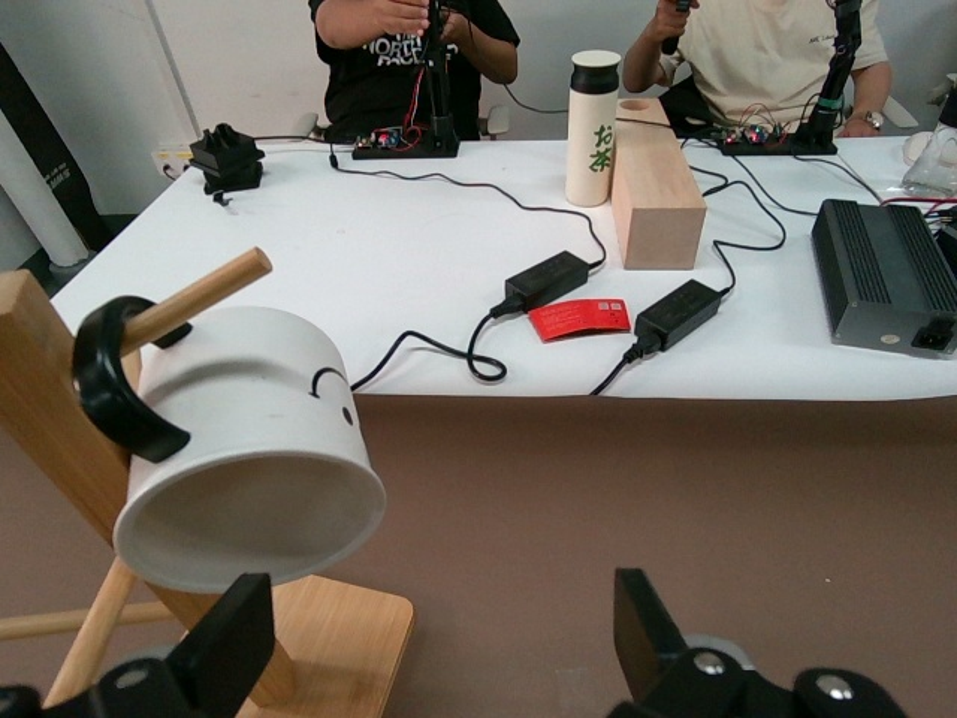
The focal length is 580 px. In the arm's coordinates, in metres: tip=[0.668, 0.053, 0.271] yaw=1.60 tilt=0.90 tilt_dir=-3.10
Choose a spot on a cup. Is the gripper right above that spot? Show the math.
Cup: pixel (239, 449)
Spot straight below the gripper: below the picture
Gap right in the picture ≈ -0.068 m
Gap up in the picture ≈ 0.043 m
Picture right, in the arm's axes = (cos(yaw), sin(yaw)) = (cos(1.60), sin(1.60)) = (-0.029, 1.000)
Picture up, in the arm's axes = (-sin(yaw), cos(yaw)) = (-1.000, -0.029)
Move = gap right × picture right + gap up × picture up = -0.068 × (-0.029, 1.000) + 0.043 × (-1.000, -0.029) = (-0.041, -0.069) m
New position = tip + move = (0.668, 0.053) + (-0.041, -0.069) = (0.627, -0.016) m
Length of the move = √((-0.041)² + (-0.069)²) = 0.080 m
Lined up (within 0.02 m)? 0.080 ≥ 0.02, so no
